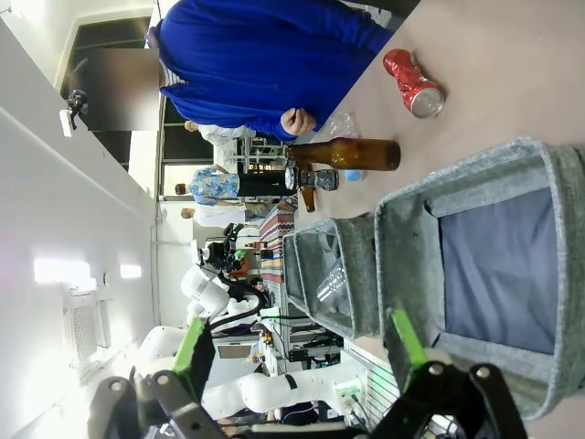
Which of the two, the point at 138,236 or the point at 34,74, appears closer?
the point at 34,74

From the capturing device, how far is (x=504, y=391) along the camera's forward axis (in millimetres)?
77

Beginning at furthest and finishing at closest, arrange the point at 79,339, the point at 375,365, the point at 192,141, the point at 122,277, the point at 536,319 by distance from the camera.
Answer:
the point at 192,141 > the point at 122,277 > the point at 79,339 > the point at 375,365 > the point at 536,319

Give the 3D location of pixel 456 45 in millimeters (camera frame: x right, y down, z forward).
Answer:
(216, -238, 349)

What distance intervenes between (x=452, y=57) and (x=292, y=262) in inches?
34.11

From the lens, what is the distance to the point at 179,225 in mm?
5168

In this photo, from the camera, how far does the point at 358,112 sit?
0.684m

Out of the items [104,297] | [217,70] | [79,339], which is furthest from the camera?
[104,297]

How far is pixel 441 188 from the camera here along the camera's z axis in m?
0.385

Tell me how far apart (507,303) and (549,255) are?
8.0cm

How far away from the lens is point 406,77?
1.375 ft

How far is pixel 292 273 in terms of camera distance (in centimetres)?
111.9

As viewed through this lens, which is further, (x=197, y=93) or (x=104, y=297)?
(x=104, y=297)

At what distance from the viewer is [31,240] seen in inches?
74.41

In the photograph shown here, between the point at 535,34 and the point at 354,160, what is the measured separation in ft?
1.090

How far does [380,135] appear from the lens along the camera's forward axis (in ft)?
1.935

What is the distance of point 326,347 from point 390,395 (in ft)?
5.357

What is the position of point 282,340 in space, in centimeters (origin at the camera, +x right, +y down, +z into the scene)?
(-7.5, 87.2, 238.7)

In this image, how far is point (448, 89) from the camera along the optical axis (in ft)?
1.262

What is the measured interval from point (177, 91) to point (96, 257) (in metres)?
2.942

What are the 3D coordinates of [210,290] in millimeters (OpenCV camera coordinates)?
(-275, 216, 1060)

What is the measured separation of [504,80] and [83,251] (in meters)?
3.398

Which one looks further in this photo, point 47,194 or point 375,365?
point 47,194
